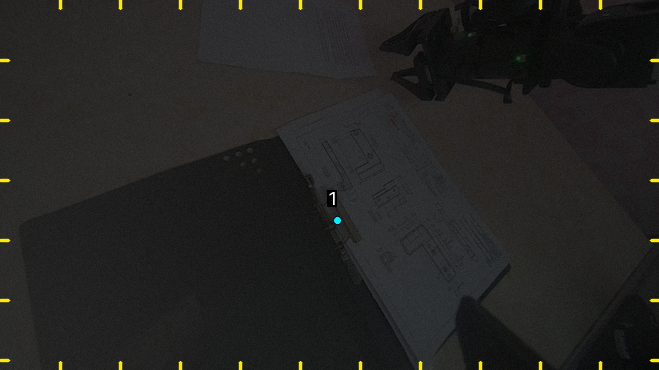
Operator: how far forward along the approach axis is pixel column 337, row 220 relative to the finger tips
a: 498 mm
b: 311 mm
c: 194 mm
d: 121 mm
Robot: c
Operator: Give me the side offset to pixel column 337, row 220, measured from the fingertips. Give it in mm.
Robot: 17 mm to the right
